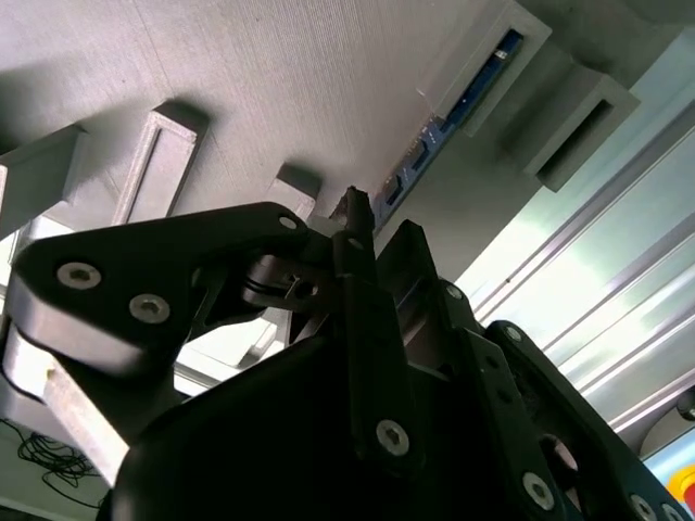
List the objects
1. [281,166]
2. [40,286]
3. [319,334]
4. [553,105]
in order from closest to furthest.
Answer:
[40,286] < [319,334] < [553,105] < [281,166]

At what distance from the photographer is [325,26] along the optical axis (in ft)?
0.452

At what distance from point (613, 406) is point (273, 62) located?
0.248 metres

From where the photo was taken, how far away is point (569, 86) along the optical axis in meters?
0.134

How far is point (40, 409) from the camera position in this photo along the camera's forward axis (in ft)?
0.241

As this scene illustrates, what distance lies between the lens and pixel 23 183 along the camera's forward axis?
0.139 metres

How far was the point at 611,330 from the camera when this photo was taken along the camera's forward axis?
0.210 m

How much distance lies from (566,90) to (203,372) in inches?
8.47

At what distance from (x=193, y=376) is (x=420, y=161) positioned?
0.585ft

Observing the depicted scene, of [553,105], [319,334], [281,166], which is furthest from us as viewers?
[281,166]

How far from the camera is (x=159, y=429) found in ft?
0.189

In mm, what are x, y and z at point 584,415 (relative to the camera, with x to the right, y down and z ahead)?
(54, 36, 97)

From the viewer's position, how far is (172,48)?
0.467 ft

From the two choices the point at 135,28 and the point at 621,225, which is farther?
the point at 621,225

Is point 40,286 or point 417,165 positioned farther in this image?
point 417,165

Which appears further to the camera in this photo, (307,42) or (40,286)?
(307,42)

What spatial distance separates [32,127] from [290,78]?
0.330 ft

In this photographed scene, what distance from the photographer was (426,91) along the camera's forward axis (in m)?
0.145

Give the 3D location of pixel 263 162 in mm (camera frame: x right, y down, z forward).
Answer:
(-31, -36, 163)

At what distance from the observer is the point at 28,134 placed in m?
0.161

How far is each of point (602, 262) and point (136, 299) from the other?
19.0 cm

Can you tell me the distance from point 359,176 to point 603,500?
123 millimetres

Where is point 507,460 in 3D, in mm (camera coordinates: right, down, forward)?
(26, 32, 68)
